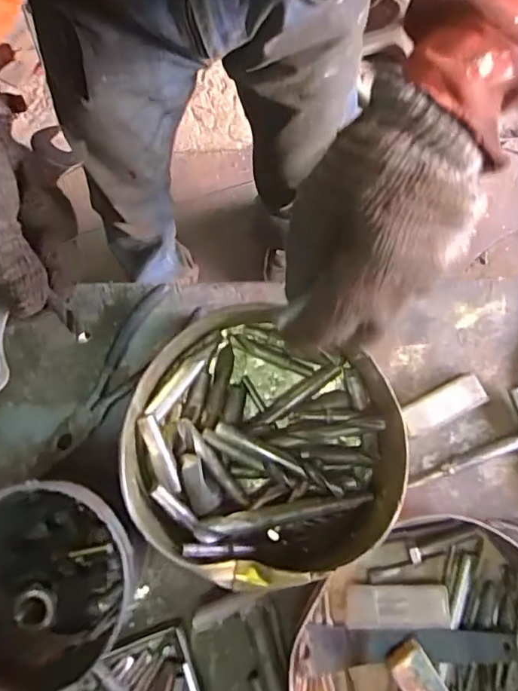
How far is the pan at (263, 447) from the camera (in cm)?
39.6
